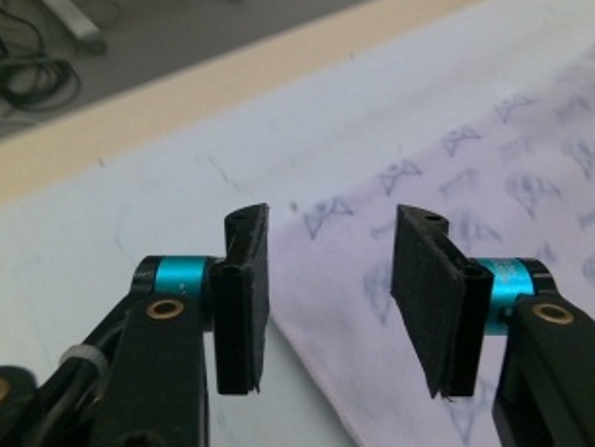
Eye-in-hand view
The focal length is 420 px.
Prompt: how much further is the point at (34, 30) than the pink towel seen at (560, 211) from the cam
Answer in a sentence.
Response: The depth of the point at (34, 30) exceeds that of the pink towel seen at (560, 211) by 108.9 cm.

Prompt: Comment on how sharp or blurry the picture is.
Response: The image is somewhat soft and grainy, with the background floor and cables out of focus.

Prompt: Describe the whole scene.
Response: A black gripper with two open jaws and teal accents is held over a white tabletop with a pale wood-coloured edge. A pale pinkish-lilac cloth with a bluish printed pattern lies on the table. Beyond the table, some dark cables rest on a grey floor.

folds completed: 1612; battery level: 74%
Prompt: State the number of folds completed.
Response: 1612 folds

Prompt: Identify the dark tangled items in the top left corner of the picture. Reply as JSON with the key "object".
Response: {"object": "cables"}

